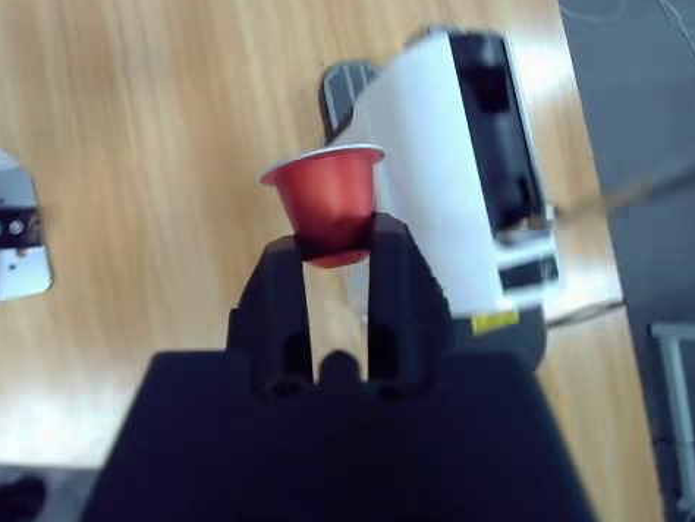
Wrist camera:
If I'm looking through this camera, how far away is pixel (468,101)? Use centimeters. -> 29.7
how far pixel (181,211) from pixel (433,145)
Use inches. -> 10.0
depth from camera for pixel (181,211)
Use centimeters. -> 42.4
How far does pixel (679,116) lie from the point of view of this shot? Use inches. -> 74.9
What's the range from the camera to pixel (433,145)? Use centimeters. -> 30.6
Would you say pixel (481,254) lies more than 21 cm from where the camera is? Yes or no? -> Yes.
